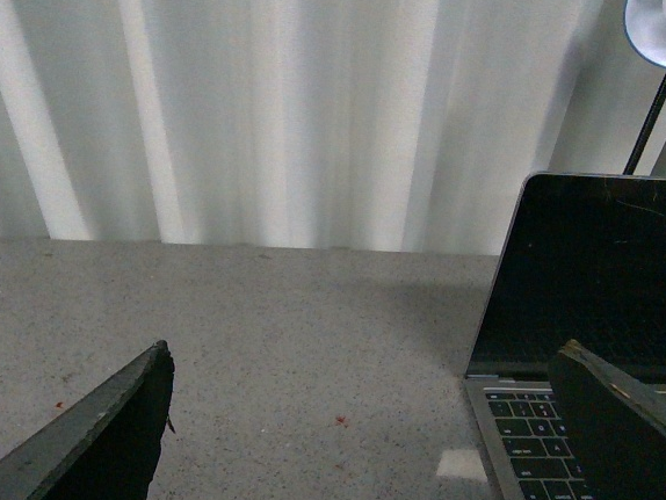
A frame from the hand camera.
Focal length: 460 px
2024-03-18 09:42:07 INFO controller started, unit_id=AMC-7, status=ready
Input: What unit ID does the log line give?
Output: AMC-7
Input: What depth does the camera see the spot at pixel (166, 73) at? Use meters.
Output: 0.52 metres.
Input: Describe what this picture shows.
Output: An open laptop with a dark screen sits at the right on a speckled grey surface in front of a pale curtain, with two dark gripper fingers reaching in from the bottom corners.
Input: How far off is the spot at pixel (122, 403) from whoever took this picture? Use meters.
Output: 0.07 metres.
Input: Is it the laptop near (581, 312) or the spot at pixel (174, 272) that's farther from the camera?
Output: The spot at pixel (174, 272).
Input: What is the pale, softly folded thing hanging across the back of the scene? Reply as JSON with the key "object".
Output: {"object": "curtain"}
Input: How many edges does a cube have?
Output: 12 edges
